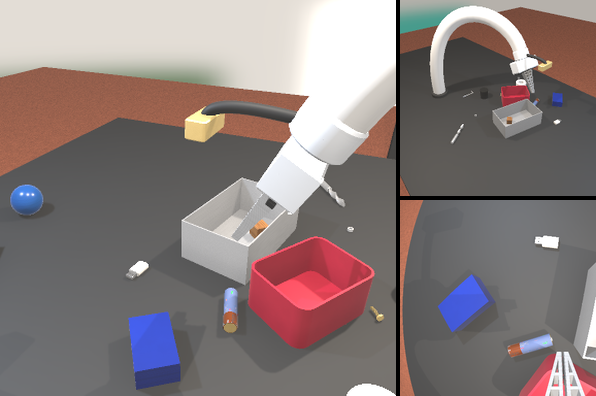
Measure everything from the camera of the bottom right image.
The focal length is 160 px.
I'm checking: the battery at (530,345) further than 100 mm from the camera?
Yep.
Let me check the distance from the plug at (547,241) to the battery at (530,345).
Roughly 156 mm.
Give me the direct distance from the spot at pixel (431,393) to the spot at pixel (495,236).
Roughly 341 mm.
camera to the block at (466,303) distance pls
Roughly 233 mm.
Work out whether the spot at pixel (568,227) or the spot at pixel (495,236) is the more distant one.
The spot at pixel (495,236).
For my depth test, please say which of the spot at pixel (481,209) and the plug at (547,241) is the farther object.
The spot at pixel (481,209).
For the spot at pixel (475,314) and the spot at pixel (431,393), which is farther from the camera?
The spot at pixel (431,393).
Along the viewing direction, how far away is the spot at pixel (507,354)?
Roughly 238 mm.
